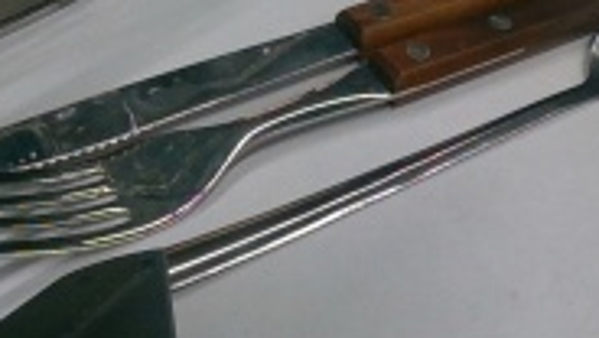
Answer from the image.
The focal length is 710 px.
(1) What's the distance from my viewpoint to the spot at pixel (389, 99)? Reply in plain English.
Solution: The spot at pixel (389, 99) lies at roughly 0.174 m from the camera.
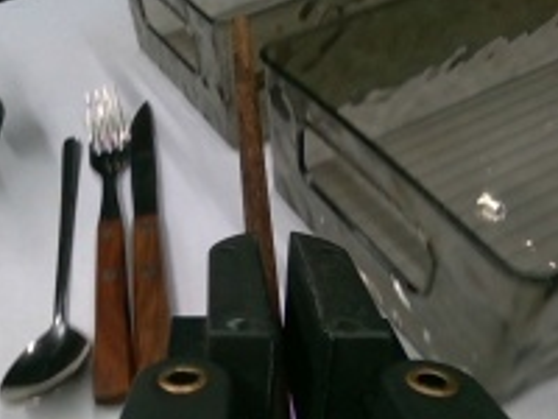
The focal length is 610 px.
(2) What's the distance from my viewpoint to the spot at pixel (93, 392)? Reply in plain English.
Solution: The spot at pixel (93, 392) lies at roughly 0.222 m from the camera.
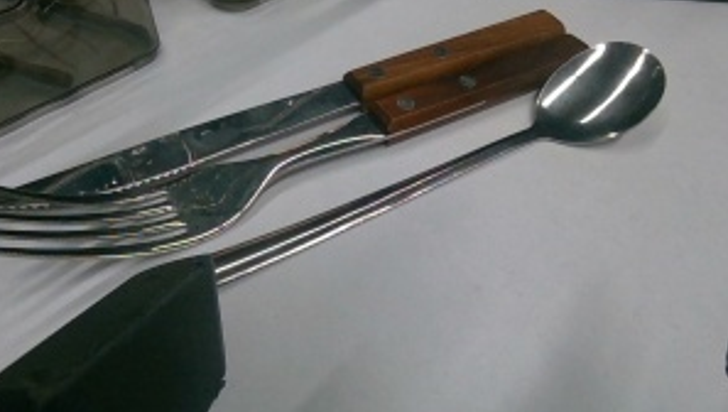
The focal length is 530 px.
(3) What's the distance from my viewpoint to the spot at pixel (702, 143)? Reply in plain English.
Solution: The spot at pixel (702, 143) lies at roughly 0.191 m from the camera.
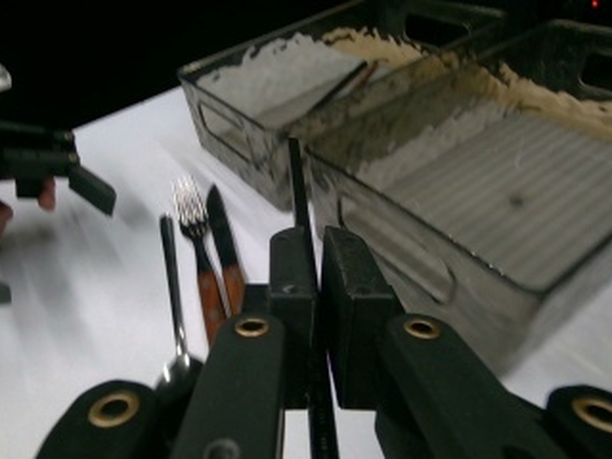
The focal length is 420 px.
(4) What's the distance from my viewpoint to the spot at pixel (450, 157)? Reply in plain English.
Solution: The spot at pixel (450, 157) lies at roughly 0.357 m from the camera.
